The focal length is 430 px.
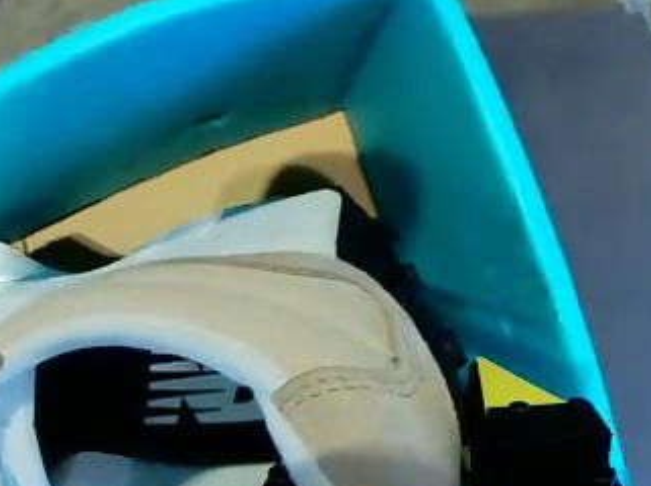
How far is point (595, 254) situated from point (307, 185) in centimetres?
20.7

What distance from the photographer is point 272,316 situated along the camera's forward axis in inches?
3.52

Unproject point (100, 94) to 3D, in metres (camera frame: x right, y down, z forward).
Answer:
(-0.075, -0.044, 0.118)

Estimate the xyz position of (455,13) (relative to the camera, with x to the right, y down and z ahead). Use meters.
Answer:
(0.033, -0.064, 0.102)

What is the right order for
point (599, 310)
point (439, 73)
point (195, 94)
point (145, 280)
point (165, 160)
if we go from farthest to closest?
point (599, 310)
point (165, 160)
point (195, 94)
point (439, 73)
point (145, 280)

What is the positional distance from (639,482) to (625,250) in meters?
0.22

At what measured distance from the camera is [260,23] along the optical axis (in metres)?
0.11

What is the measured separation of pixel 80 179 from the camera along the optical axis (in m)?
0.18

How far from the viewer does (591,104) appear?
0.27 metres

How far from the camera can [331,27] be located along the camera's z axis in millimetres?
130

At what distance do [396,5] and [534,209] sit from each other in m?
0.08

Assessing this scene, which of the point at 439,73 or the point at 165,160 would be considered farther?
the point at 165,160

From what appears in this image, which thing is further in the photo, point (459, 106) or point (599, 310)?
point (599, 310)

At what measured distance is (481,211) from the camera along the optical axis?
0.402 feet

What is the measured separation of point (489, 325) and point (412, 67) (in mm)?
96

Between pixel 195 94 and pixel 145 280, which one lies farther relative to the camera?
pixel 195 94

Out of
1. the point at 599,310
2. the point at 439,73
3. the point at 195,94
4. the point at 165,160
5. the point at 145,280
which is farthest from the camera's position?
the point at 599,310

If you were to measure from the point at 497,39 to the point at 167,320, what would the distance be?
282 mm

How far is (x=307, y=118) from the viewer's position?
0.744ft

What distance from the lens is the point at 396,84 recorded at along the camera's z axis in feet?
0.49

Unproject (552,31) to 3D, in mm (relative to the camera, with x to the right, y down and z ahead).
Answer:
(168, -165, 265)

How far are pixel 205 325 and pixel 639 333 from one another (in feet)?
1.05

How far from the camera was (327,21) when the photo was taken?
12.5 centimetres
